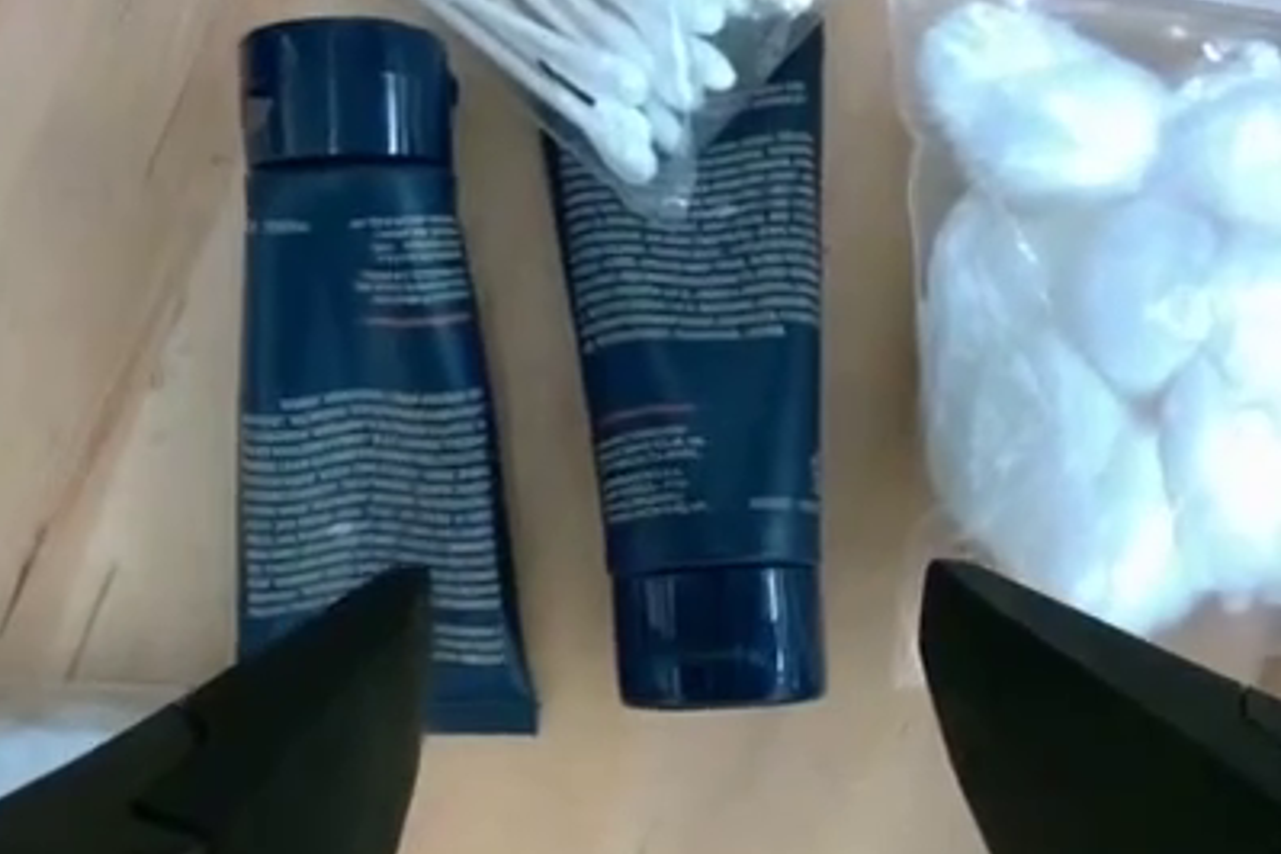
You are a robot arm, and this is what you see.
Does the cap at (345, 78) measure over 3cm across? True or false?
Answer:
false
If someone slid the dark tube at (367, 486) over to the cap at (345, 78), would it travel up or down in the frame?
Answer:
up
